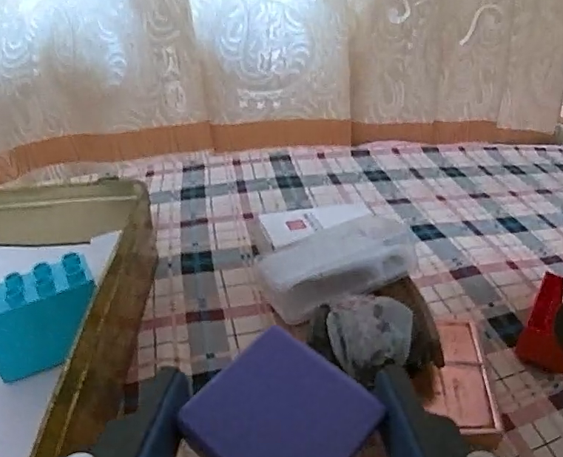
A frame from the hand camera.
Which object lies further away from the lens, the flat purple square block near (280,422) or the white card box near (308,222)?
white card box

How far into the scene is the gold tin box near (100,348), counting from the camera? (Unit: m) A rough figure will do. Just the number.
0.17

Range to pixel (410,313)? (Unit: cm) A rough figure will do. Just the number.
18

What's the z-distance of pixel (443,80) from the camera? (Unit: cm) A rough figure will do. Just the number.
47

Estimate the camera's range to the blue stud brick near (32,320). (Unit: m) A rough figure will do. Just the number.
0.19

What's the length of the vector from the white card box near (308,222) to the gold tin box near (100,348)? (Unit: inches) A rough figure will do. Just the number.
6

